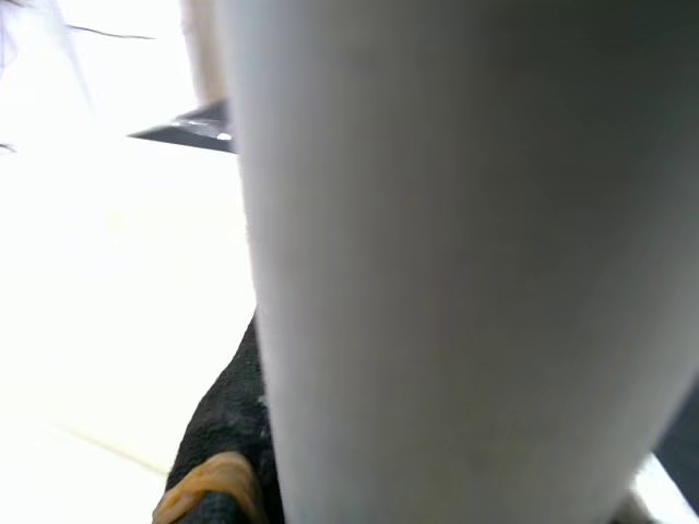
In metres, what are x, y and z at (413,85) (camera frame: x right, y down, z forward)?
(0.006, -0.016, 0.040)

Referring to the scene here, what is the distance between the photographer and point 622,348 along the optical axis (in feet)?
0.171

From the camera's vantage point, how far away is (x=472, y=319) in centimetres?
4.9

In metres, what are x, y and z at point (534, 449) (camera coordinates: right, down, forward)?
(0.025, 0.026, 0.059)

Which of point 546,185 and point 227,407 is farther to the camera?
point 227,407

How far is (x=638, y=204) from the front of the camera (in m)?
0.043

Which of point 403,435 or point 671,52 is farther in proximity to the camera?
point 403,435

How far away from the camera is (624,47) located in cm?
3.7

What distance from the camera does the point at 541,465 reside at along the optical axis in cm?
6.0

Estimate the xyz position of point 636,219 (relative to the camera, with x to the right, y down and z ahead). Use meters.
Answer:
(0.028, -0.004, 0.044)

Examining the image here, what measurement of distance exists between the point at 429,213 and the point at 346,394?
2.8cm

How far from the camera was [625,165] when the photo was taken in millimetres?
41

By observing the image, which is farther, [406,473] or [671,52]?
[406,473]

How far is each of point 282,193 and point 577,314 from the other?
0.036 m

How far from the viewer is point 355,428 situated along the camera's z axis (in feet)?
0.197

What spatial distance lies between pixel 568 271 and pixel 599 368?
1.6 centimetres

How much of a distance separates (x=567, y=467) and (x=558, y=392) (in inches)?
0.61

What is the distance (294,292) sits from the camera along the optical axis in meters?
0.056

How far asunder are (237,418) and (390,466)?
0.080ft

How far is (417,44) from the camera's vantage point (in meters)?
0.039
